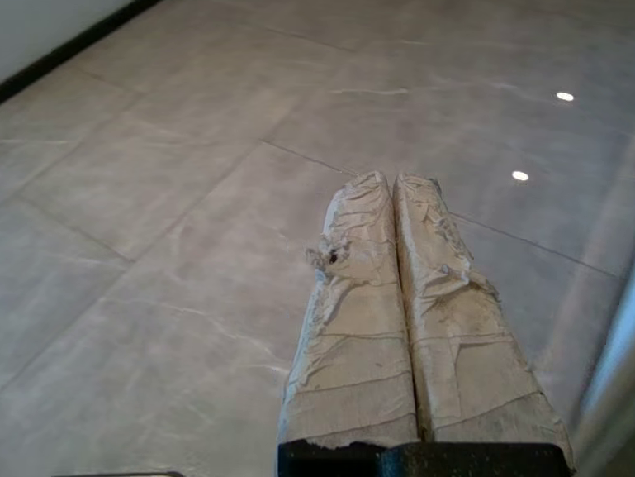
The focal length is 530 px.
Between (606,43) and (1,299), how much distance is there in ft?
5.041

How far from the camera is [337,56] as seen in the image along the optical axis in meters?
1.449

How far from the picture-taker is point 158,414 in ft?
2.822

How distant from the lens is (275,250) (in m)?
1.041

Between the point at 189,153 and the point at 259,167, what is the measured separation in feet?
0.614

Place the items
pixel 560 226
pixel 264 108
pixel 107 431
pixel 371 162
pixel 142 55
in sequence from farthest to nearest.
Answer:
pixel 142 55 → pixel 264 108 → pixel 371 162 → pixel 560 226 → pixel 107 431

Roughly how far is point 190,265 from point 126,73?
0.740 metres

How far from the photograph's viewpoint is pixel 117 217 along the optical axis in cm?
115.8

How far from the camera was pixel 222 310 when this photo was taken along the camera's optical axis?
970 mm

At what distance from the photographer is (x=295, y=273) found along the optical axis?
0.999 metres

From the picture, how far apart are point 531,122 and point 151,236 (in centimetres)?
86.8

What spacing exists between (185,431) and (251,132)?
0.712 m

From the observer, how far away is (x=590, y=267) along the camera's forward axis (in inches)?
36.38

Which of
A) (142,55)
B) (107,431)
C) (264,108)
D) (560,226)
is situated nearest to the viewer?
(107,431)

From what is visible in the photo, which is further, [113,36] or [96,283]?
[113,36]

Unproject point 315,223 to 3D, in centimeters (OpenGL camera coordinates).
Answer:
(-0.6, 3.1, -106.7)

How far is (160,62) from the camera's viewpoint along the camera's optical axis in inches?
59.75

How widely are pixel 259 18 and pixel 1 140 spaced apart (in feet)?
2.598

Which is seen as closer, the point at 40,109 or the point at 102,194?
the point at 102,194

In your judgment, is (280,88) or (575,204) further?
(280,88)

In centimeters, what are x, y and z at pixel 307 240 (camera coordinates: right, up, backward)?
(-2.0, -0.2, -104.1)

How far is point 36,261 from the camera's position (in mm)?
1107

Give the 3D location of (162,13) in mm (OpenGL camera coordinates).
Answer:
(-499, 721, -1701)
